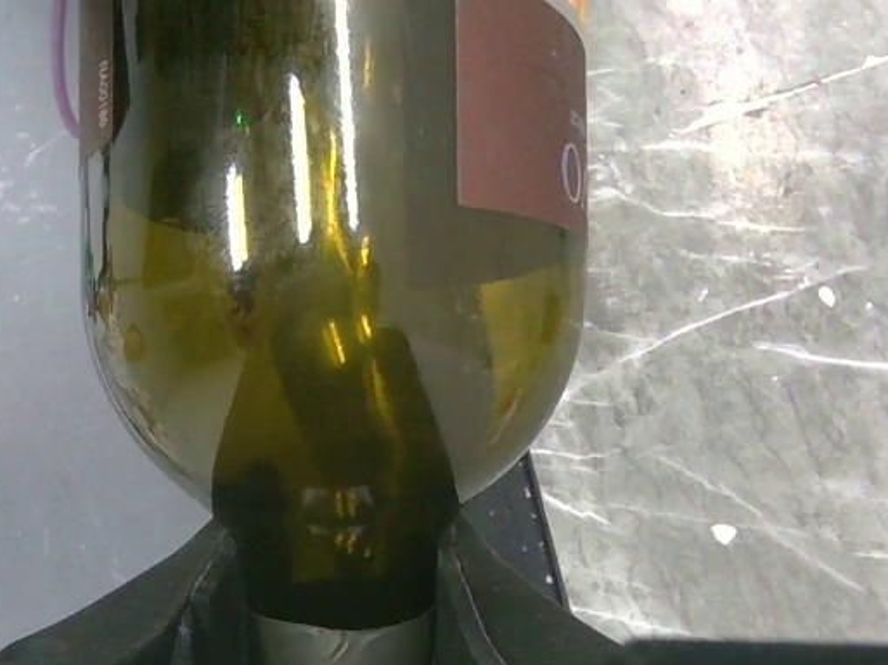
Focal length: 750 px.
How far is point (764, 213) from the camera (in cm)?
31.0
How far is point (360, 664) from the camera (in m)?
0.10
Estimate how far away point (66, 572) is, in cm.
45.2
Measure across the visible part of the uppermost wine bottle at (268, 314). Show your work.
Physical size ≈ 7.0 cm
Edge pixels: (90, 314), (580, 314)
Apparent size = 580 - 90 = 490 px
